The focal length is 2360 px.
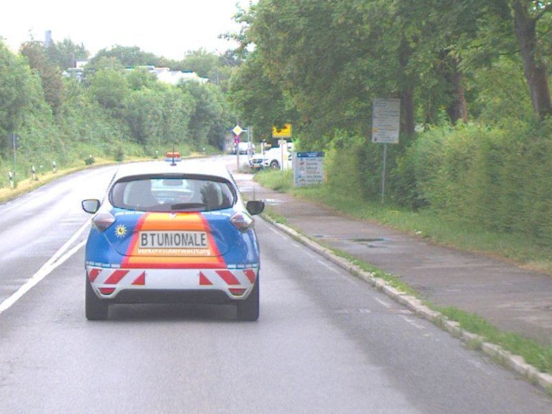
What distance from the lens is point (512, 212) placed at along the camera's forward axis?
150ft

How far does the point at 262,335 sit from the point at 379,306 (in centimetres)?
427

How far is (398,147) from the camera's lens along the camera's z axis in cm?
7061

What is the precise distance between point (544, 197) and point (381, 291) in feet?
50.0

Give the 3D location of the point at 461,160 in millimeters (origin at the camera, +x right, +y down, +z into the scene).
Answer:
(4285, -1057, 54542)

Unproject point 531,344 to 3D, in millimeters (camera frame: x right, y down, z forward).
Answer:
(1988, 1065, 18386)

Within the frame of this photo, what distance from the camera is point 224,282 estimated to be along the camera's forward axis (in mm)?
21765

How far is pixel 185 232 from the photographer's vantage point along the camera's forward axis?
21.8 metres

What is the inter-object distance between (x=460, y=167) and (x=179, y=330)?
34.1 m

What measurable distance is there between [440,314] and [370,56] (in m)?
42.6

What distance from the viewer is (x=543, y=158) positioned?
42.1 meters

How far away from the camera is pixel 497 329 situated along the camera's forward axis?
2046 cm

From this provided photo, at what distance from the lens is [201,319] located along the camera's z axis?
22.6 meters

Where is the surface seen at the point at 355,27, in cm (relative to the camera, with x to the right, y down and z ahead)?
(211, -477, 6315)

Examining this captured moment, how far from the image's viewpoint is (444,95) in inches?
2711

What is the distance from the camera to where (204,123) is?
71.5 feet

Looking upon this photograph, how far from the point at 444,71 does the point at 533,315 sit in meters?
37.3
